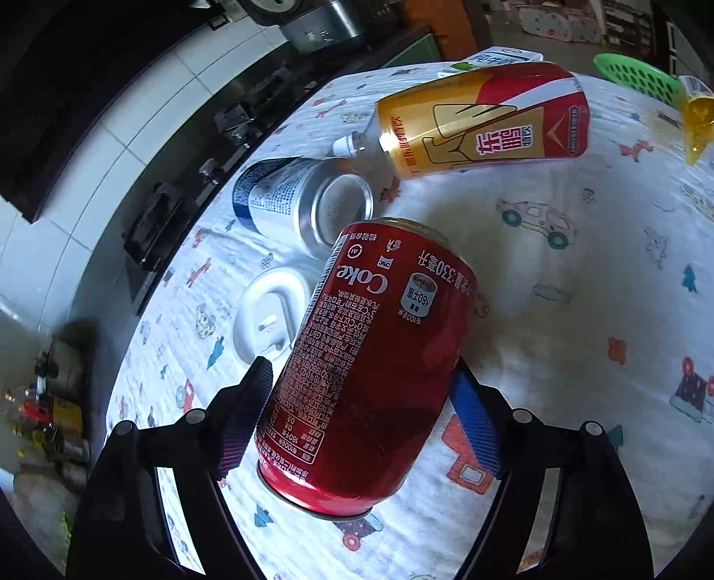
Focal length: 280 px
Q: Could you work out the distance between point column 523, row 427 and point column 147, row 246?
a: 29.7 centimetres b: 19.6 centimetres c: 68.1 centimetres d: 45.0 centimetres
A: c: 68.1 centimetres
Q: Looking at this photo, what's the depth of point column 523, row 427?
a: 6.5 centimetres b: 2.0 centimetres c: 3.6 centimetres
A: a: 6.5 centimetres
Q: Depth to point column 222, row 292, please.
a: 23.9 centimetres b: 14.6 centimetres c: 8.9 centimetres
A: a: 23.9 centimetres
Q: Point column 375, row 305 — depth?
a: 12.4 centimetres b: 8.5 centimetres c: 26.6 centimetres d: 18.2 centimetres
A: b: 8.5 centimetres
